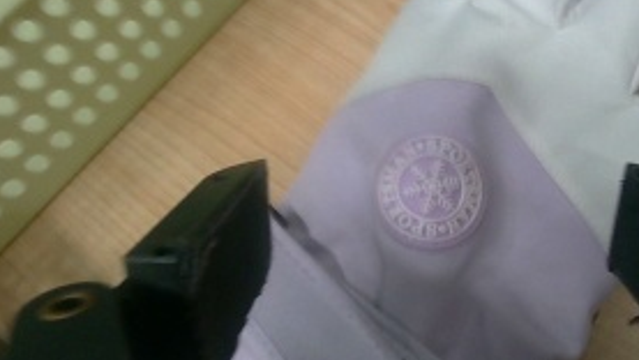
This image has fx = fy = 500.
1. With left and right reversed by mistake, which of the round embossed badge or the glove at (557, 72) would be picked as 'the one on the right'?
the round embossed badge
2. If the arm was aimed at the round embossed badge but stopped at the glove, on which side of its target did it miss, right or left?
right
